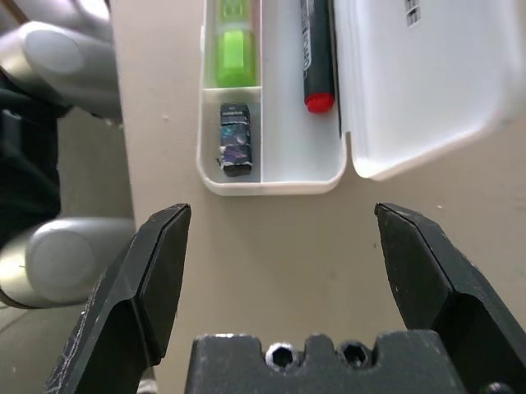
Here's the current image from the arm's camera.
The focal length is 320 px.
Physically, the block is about 4.4 cm in length.
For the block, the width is 1.8 cm.
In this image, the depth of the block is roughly 19.1 cm.
